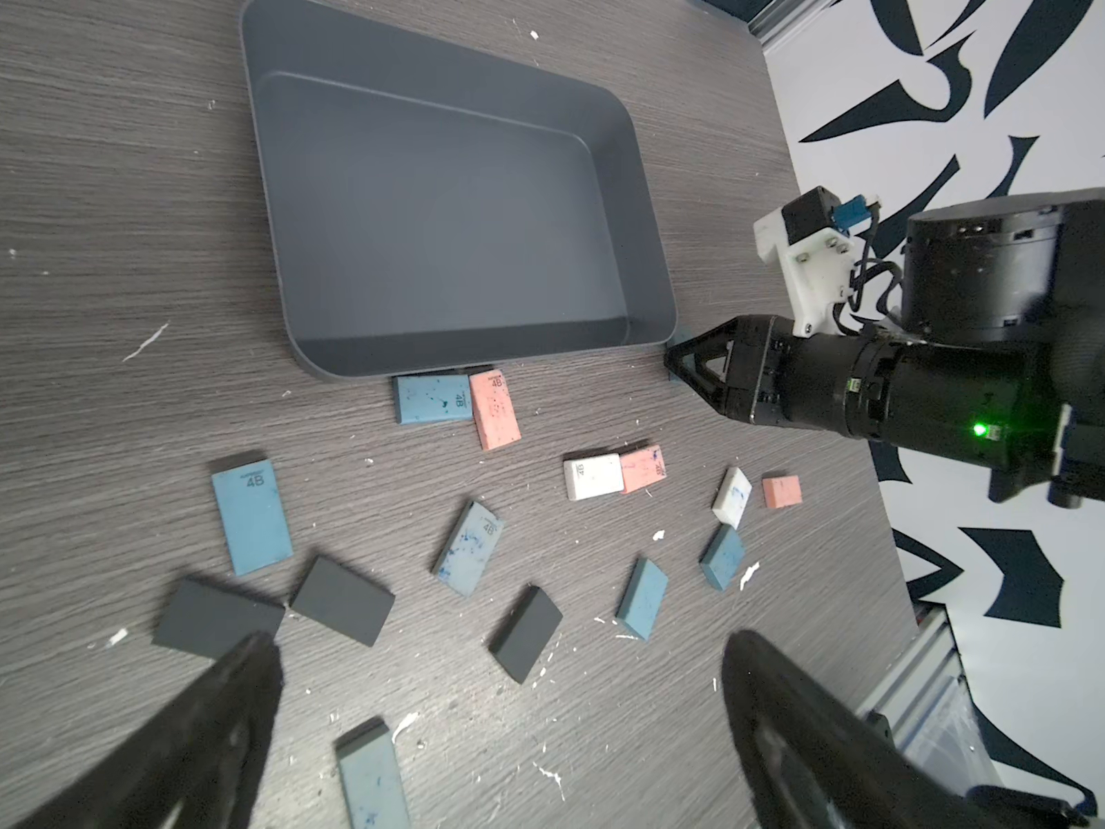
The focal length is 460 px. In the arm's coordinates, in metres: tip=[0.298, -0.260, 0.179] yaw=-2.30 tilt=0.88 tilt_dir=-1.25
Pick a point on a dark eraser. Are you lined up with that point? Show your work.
Dark eraser: at (340, 599)
Going straight down, the gripper lands at: (328, 589)
Offset right in the picture ≈ 0.005 m
Offset up in the picture ≈ -0.005 m
Picture right, in the arm's axes = (cos(yaw), sin(yaw)) = (cos(-2.30), sin(-2.30)) = (-0.666, -0.746)
Picture up, in the arm's axes = (-sin(yaw), cos(yaw)) = (0.746, -0.666)
Move = offset right × picture right + offset up × picture up = 0.005 × (-0.666, -0.746) + (-0.005) × (0.746, -0.666) = (-0.007, 0.000) m
Goal = tip + move = (0.298, -0.260) + (-0.007, 0.000) = (0.291, -0.260) m
Distance to move = √((-0.007)² + 0.000²) = 0.007 m
Lined up (within 0.02 m)? 0.007 < 0.02, so yes
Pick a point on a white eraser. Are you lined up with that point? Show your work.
White eraser: at (593, 476)
Going straight down, the gripper lands at: (328, 589)
Offset right in the picture ≈ 0.171 m
Offset up in the picture ≈ 0.060 m
Picture right, in the arm's axes = (cos(yaw), sin(yaw)) = (cos(-2.30), sin(-2.30)) = (-0.666, -0.746)
Picture up, in the arm's axes = (-sin(yaw), cos(yaw)) = (0.746, -0.666)
Move = offset right × picture right + offset up × picture up = 0.171 × (-0.666, -0.746) + 0.060 × (0.746, -0.666) = (-0.069, -0.168) m
Goal = tip + move = (0.298, -0.260) + (-0.069, -0.168) = (0.229, -0.428) m
Distance to move = √((-0.069)² + (-0.168)²) = 0.182 m
Lined up (within 0.02 m)? 0.182 ≥ 0.02, so no
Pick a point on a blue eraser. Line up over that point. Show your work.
Blue eraser: at (257, 533)
Going straight down, the gripper lands at: (328, 589)
Offset right in the picture ≈ -0.034 m
Offset up in the picture ≈ 0.025 m
Picture right, in the arm's axes = (cos(yaw), sin(yaw)) = (cos(-2.30), sin(-2.30)) = (-0.666, -0.746)
Picture up, in the arm's axes = (-sin(yaw), cos(yaw)) = (0.746, -0.666)
Move = offset right × picture right + offset up × picture up = -0.034 × (-0.666, -0.746) + 0.025 × (0.746, -0.666) = (0.041, 0.009) m
Goal = tip + move = (0.298, -0.260) + (0.041, 0.009) = (0.339, -0.251) m
Distance to move = √(0.041² + 0.009²) = 0.042 m
Lined up already (within 0.02 m)? 0.042 ≥ 0.02, so no
